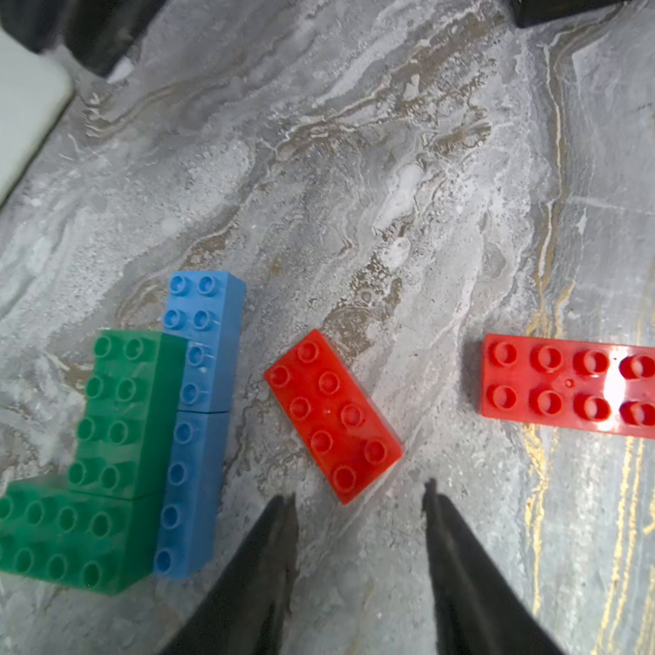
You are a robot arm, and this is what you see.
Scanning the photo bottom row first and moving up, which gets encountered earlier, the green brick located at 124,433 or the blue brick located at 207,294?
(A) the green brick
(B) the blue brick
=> A
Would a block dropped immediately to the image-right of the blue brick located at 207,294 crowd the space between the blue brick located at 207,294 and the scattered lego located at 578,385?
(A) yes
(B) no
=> A
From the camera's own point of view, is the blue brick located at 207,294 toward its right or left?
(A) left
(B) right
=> A
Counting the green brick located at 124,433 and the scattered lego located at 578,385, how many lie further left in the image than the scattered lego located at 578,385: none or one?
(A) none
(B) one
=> B
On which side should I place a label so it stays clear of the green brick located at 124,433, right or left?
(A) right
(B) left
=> A
